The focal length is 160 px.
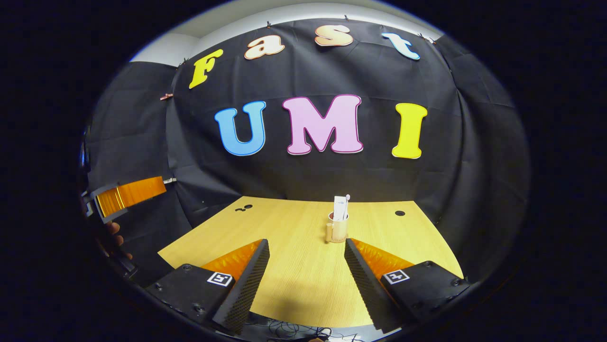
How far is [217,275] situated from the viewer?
0.217 feet

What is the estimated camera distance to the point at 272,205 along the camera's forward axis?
86.7 centimetres

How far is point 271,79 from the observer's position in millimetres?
607

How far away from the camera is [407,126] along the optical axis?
57.0cm

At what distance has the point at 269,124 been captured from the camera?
0.696m

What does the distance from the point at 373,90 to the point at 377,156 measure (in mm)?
362

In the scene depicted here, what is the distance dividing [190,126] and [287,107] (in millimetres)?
662

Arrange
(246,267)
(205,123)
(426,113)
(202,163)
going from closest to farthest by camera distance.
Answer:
(246,267) → (426,113) → (205,123) → (202,163)

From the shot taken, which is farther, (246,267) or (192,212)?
(192,212)

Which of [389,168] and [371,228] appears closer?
[371,228]

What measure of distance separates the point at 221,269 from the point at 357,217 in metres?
0.690

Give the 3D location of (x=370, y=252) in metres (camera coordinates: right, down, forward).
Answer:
(0.058, 0.076, 0.108)

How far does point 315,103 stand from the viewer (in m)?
0.625

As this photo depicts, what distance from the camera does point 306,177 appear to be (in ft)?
2.659

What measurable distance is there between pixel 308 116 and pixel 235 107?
38.9 centimetres

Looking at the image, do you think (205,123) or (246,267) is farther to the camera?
(205,123)

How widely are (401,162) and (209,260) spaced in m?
0.983

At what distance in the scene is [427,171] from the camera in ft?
2.029

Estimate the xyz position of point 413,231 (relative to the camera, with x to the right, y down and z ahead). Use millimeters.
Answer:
(456, 264, 477)

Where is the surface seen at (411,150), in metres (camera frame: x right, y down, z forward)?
(0.528, -0.138, 0.609)

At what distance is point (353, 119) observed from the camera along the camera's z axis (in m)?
0.624

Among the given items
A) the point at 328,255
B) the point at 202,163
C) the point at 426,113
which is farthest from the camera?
the point at 202,163

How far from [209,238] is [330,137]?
2.545 ft
